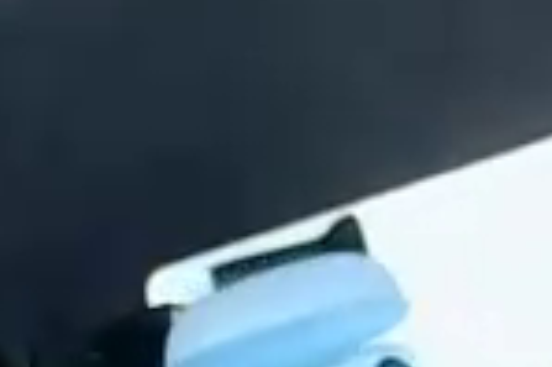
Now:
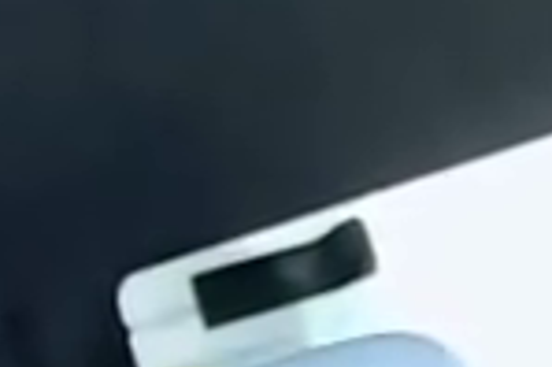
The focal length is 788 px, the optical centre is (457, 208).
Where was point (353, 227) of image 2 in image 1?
[349, 225]
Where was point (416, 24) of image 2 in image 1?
[408, 49]
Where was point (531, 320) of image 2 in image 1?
[509, 309]
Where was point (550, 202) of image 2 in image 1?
[526, 203]
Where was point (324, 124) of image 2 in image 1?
[326, 138]
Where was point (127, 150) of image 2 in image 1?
[155, 161]
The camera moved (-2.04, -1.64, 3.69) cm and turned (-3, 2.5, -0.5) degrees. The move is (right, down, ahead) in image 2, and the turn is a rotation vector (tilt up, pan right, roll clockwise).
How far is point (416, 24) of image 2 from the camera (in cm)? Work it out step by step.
Same point in image 1: (408, 49)
Lens distortion: small
With the camera's turn undone = (408, 49) rotated by (3, -2.5, 0.5) degrees = (374, 4)
Disparity in x = 374 - 416 = -42 px
Pixels from centre = 374 - 457 = -83 px
Depth = (focal length * move right - pixels from centre * move ahead) / disparity = (788 * (-2.04) - (-83) * 3.69) / (-42) = (-1607.52 - (-306.27)) / (-42) = -1301.25 / (-42) = 31.0 cm
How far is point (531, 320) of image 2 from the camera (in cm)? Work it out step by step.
Same point in image 1: (509, 309)
Lens distortion: small
With the camera's turn undone = (509, 309) rotated by (3, -2.5, 0.5) degrees = (474, 267)
Disparity in x = 474 - 531 = -57 px
Pixels from centre = 474 - 457 = 17 px
Depth = (focal length * move right - pixels from centre * move ahead) / disparity = (788 * (-2.04) - 17 * 3.69) / (-57) = (-1607.52 - 62.73) / (-57) = -1670.25 / (-57) = 29.3 cm
